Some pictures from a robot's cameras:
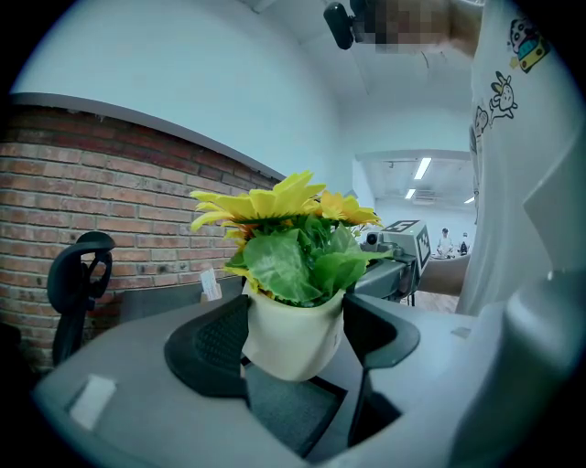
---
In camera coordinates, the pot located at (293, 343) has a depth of 7 cm.
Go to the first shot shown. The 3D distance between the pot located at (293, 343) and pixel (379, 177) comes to 462 cm.
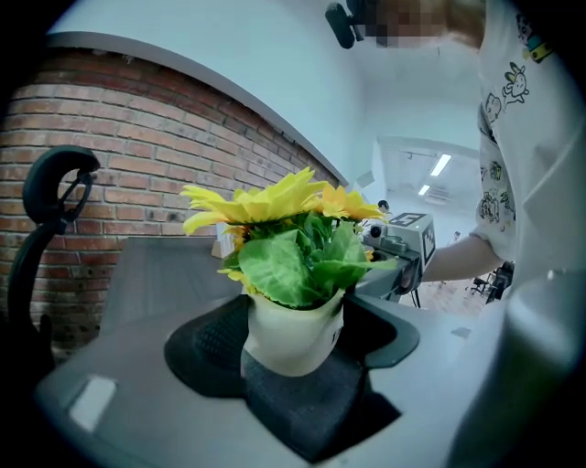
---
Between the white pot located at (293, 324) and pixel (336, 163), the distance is 128 cm.
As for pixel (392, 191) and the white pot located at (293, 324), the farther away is pixel (392, 191).
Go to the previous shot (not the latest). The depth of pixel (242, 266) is 8 cm.
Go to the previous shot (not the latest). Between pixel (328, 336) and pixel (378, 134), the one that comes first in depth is pixel (328, 336).
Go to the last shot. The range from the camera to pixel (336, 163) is 111 cm.
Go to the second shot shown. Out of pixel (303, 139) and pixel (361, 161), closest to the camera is pixel (303, 139).
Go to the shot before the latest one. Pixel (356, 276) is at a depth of 8 cm.
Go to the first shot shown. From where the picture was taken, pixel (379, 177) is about 356 cm away.
